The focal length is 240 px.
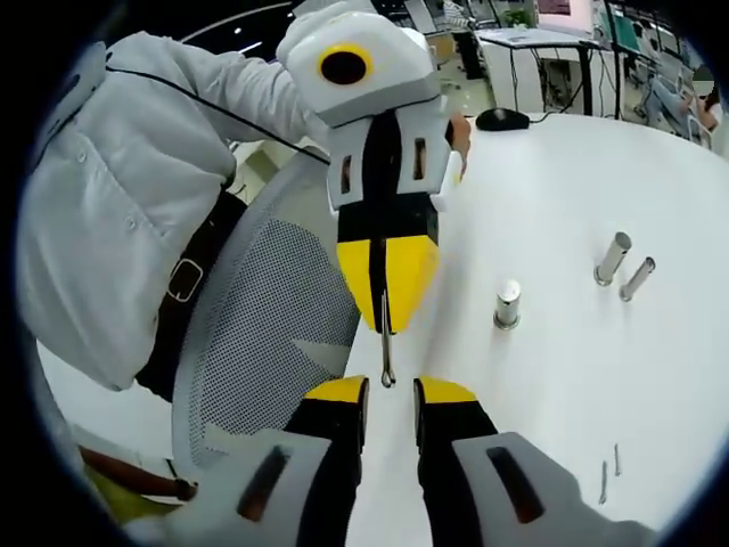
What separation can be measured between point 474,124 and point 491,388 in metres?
0.48

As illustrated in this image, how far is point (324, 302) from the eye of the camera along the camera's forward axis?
0.30m

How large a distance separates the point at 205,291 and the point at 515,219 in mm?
371

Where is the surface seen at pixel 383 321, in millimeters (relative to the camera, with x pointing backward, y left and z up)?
(-120, -2, -24)

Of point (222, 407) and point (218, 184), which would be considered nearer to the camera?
point (222, 407)

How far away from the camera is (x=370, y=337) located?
10.40 inches

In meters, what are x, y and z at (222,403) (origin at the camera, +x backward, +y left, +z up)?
(-0.185, 0.165, -0.136)

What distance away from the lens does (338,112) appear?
4.76 inches

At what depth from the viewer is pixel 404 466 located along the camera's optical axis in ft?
0.56

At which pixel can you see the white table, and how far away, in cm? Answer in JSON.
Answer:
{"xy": [546, 172], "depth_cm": 26.9}

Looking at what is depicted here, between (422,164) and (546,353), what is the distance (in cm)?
19.2

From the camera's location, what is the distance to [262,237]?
0.847ft

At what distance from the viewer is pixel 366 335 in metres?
0.27

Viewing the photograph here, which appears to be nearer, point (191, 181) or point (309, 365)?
point (191, 181)

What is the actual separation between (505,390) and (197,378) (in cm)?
30.0

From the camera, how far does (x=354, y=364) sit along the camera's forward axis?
0.834 ft

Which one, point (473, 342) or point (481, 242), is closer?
point (473, 342)

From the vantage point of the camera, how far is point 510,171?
0.30 meters
